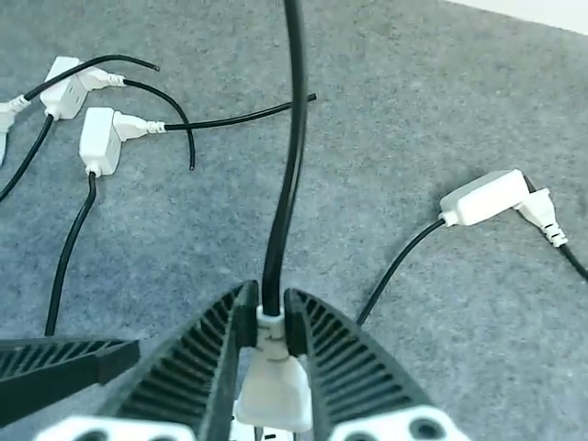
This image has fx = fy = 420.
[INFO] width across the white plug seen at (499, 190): 0.028 m
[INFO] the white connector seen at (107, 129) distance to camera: 0.349 m
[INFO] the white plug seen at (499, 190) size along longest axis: 0.062 m
